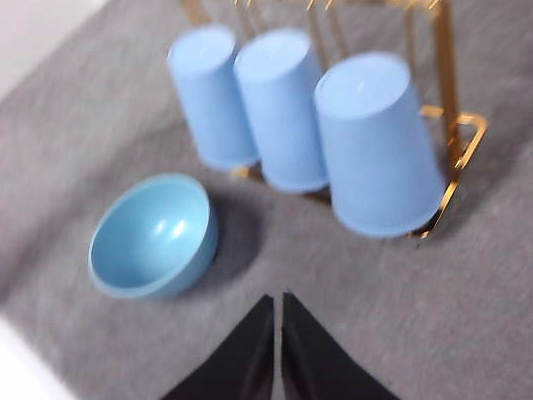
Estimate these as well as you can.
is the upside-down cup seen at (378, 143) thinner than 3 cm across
no

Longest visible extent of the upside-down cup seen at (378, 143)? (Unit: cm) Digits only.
12.7

